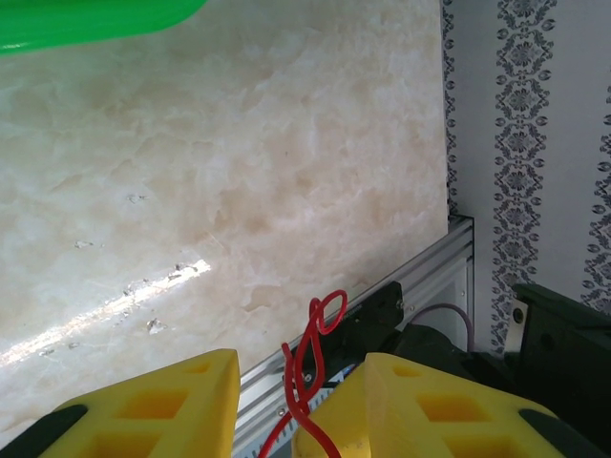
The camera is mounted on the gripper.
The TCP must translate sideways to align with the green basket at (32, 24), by 11.8 cm to the left.
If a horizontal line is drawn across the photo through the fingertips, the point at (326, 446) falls below it.
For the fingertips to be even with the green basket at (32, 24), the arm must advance 11.6 cm.
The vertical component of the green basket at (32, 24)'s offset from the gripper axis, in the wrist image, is 8.2 cm up.
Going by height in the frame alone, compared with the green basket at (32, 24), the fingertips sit lower.
